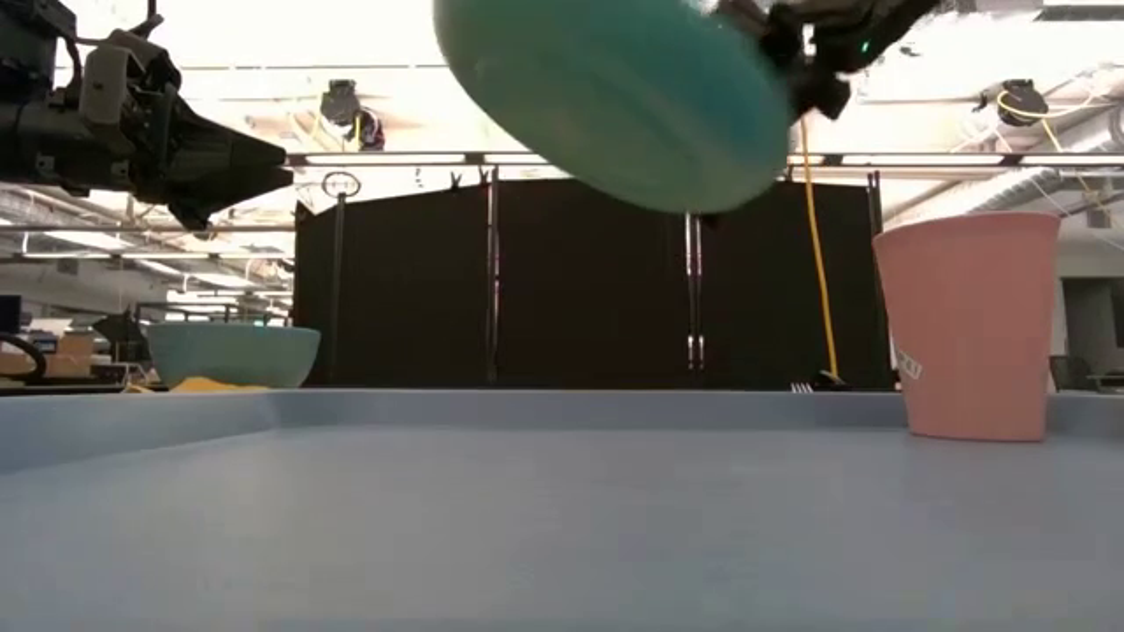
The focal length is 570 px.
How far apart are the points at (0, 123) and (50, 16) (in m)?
0.092
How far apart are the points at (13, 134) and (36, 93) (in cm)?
6.7
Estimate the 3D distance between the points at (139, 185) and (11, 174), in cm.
7.2
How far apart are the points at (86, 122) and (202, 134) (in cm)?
7.7
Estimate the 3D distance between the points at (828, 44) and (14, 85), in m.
0.616
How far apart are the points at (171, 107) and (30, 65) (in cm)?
10.6
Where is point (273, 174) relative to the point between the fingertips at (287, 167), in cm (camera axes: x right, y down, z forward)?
-1.8, 0.2, 1.4
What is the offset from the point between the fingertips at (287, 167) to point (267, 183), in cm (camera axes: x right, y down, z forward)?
-2.1, 0.9, 1.2
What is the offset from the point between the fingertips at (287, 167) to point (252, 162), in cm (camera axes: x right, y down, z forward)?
-0.9, 0.5, -3.3
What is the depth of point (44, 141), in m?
0.373
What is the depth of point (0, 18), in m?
0.375
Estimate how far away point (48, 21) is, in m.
0.399
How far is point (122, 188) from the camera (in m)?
0.405
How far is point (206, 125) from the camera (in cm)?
39.3
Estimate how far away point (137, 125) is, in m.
0.364
